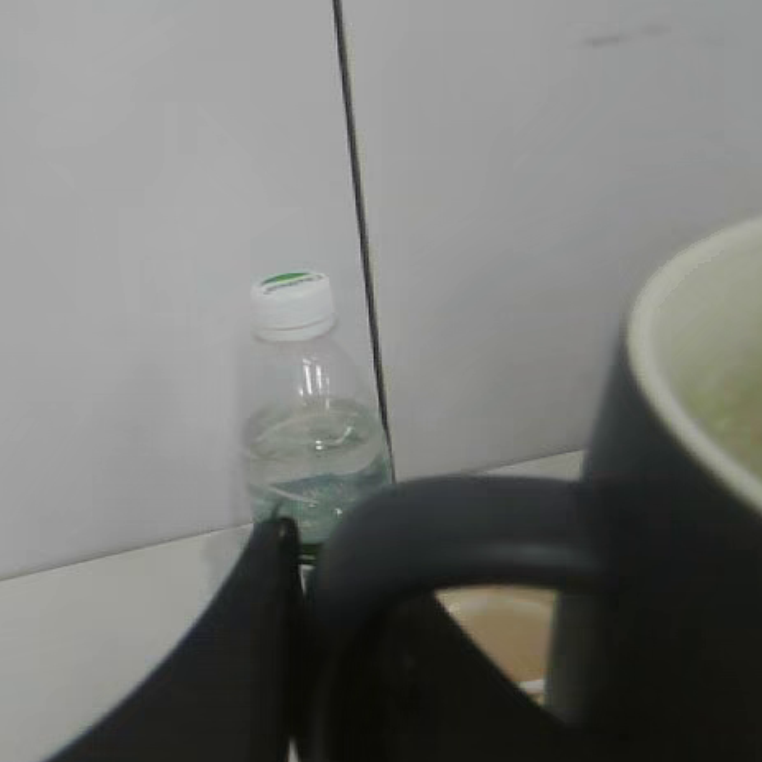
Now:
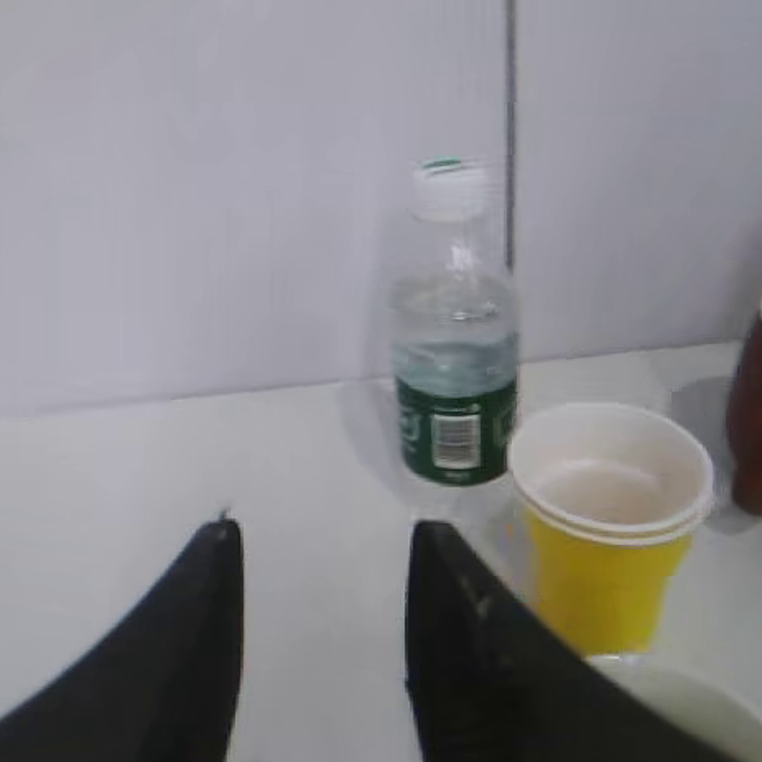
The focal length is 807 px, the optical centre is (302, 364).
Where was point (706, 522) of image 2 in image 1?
hidden
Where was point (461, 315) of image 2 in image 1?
[320, 444]
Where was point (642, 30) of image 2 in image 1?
[474, 141]
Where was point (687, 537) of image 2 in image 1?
hidden
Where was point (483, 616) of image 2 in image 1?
on the gripper
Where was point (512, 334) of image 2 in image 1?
[379, 460]
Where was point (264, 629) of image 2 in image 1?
out of view
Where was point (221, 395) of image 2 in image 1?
[71, 562]
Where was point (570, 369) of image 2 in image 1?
hidden
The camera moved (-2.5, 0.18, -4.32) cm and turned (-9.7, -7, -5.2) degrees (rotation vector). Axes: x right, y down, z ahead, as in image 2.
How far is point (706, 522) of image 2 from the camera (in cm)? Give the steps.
Same point in image 1: hidden, so can't triangulate
Depth by eye ~ 38.0 cm
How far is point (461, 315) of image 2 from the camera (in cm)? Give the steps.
Same point in image 1: (320, 444)
Lens distortion: small
With the camera's turn undone = (320, 444) rotated by (9.7, 7, 5.2) degrees = (418, 313)
Disparity in x = 418 - 461 = -43 px
Pixels from centre = 418 - 302 = 116 px
Depth = (focal length * move right - pixels from centre * move ahead) / disparity = (807 * (-2.5) - 116 * (-4.32)) / (-43) = (-2017.5 - (-501.12)) / (-43) = -1516.38 / (-43) = 35.3 cm
